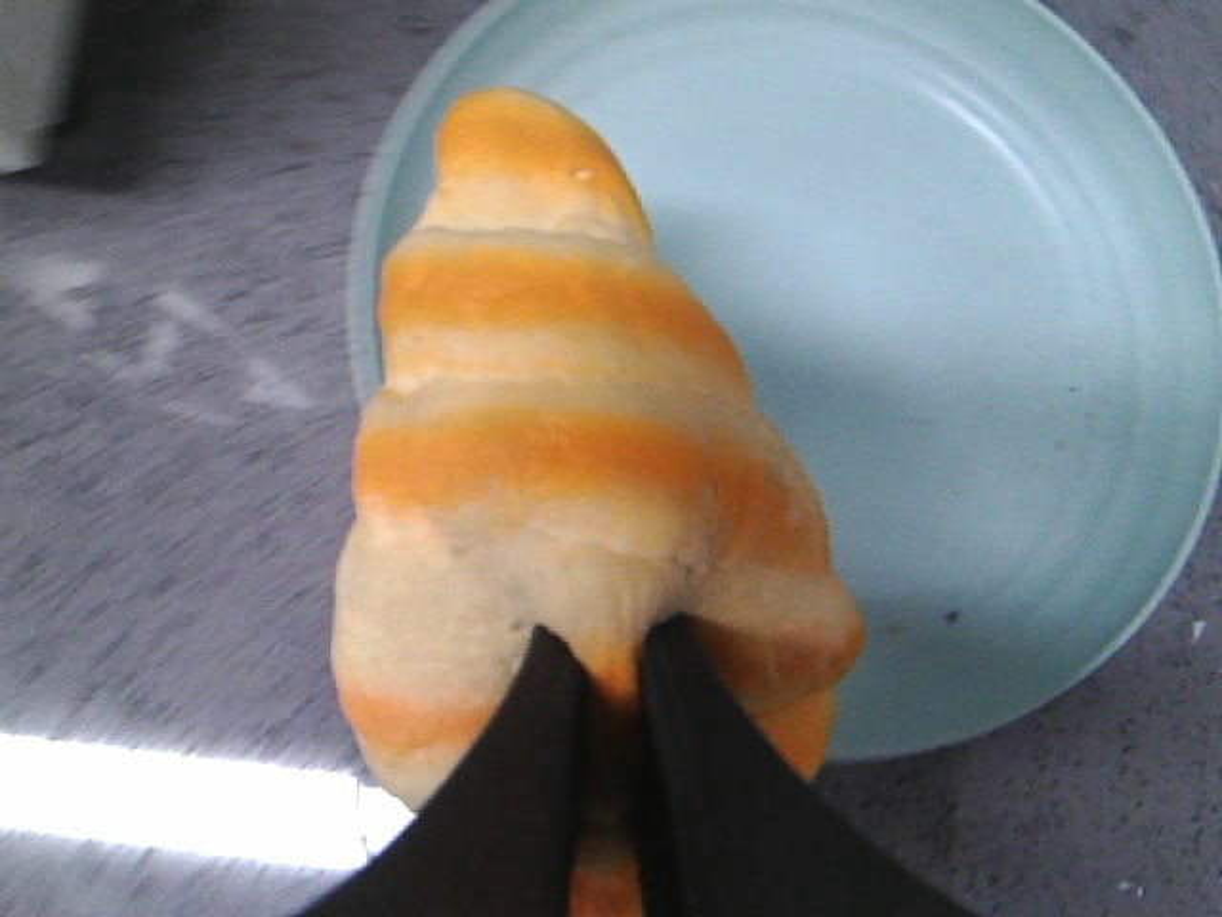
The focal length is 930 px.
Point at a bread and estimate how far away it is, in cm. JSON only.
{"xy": [575, 469], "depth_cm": 11.2}
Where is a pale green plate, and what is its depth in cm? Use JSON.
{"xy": [940, 228], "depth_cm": 25.2}
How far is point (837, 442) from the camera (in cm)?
24.0
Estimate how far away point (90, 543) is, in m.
0.23
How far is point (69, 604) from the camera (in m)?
0.22
